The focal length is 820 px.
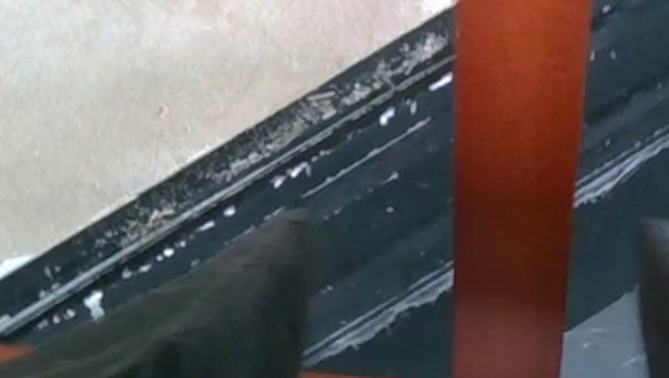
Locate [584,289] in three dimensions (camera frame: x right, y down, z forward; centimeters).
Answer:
(9.1, 3.7, 29.2)

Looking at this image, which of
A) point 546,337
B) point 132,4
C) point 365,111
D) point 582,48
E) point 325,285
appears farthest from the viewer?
point 325,285

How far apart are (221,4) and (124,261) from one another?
8.9 centimetres

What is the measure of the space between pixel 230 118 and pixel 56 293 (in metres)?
0.079

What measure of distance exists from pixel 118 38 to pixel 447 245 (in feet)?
0.403

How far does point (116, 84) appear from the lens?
252mm

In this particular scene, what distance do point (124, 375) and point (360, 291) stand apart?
20.6 cm

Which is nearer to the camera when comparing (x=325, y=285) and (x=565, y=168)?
(x=565, y=168)

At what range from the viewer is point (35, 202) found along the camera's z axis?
266 mm

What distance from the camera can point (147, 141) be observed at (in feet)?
0.854

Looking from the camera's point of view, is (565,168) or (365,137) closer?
(565,168)

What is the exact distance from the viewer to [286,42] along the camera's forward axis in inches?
9.81

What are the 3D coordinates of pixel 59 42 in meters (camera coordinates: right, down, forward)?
(-0.075, -0.042, 0.246)

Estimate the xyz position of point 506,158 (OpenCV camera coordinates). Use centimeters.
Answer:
(2.8, -0.5, 13.0)

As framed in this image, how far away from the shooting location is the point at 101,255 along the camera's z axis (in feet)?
0.911

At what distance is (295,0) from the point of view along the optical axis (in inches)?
9.59

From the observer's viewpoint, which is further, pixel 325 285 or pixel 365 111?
pixel 325 285

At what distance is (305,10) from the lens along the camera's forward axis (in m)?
0.245

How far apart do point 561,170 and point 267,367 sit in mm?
53

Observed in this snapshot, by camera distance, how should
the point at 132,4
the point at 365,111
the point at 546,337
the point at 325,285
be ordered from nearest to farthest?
1. the point at 546,337
2. the point at 132,4
3. the point at 365,111
4. the point at 325,285

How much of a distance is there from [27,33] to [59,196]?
5.0cm

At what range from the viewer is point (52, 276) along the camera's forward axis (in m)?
0.279

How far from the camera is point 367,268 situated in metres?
0.286
